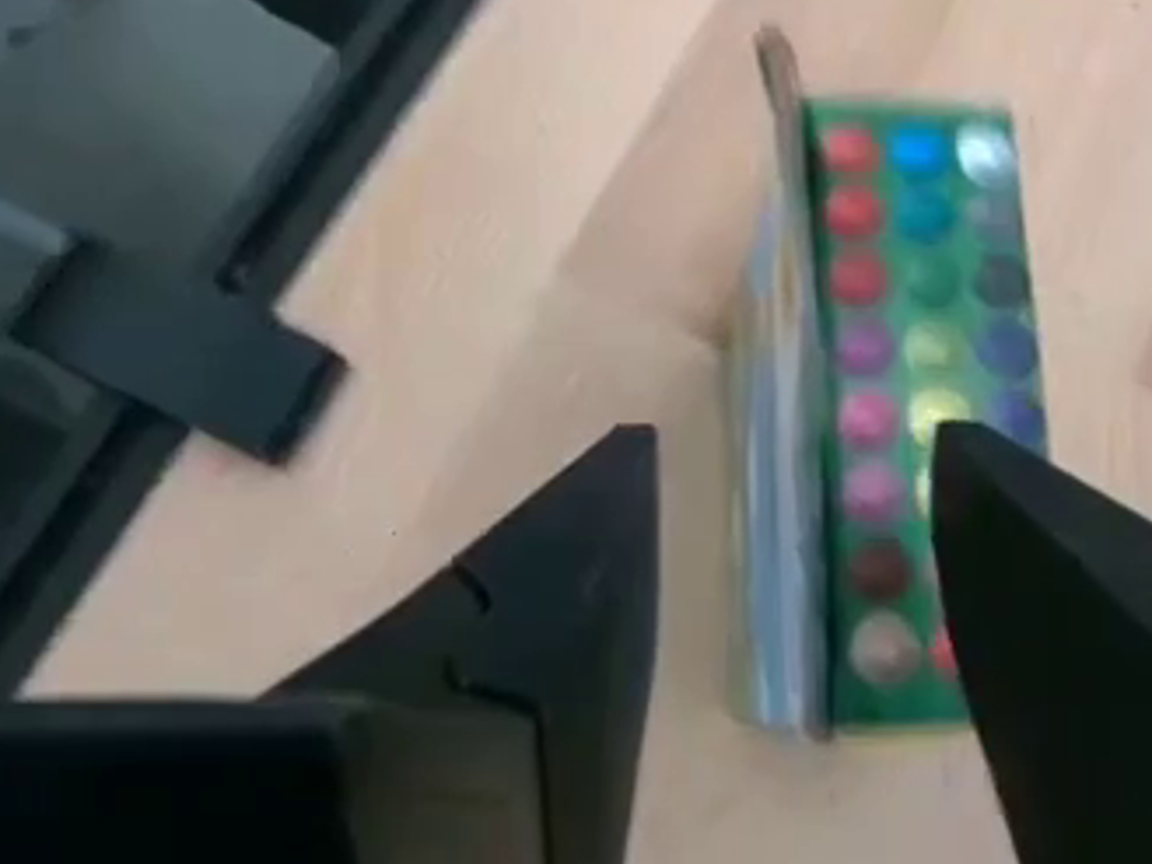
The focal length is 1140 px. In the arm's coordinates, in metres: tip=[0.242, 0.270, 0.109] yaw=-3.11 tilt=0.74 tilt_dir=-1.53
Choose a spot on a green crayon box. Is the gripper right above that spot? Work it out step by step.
Green crayon box: at (905, 445)
Spot straight below the gripper: (779, 497)
Error right in the image ≈ 0.014 m
Error up in the image ≈ 0.006 m
Image right, in the arm's axes = (cos(yaw), sin(yaw)) = (cos(-3.11), sin(-3.11)) = (-1.000, -0.032)
Image up, in the arm's axes = (-sin(yaw), cos(yaw)) = (0.032, -1.000)
Move = error right × image right + error up × image up = 0.014 × (-1.000, -0.032) + 0.006 × (0.032, -1.000) = (-0.014, -0.006) m
New position = tip + move = (0.242, 0.270) + (-0.014, -0.006) = (0.228, 0.264) m
Distance to move = √((-0.014)² + (-0.006)²) = 0.015 m
Lined up (within 0.02 m)? 0.015 < 0.02, so yes
